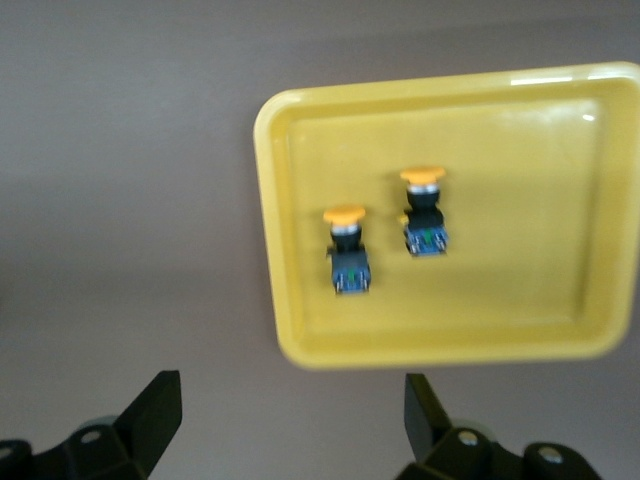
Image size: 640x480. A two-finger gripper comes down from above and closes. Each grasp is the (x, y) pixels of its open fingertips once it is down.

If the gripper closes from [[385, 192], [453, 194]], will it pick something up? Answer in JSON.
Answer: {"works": true}

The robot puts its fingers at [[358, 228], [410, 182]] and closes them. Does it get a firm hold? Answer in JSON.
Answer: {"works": false, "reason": "finger_hits_object"}

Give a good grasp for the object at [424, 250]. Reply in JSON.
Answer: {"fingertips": [[387, 212], [450, 208]]}

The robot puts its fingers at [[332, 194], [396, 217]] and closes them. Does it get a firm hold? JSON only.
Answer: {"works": false, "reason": "slips"}

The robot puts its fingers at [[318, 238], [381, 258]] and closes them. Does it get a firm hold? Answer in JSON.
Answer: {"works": true}

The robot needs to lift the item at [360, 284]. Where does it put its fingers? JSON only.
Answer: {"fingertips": [[317, 251], [377, 244]]}

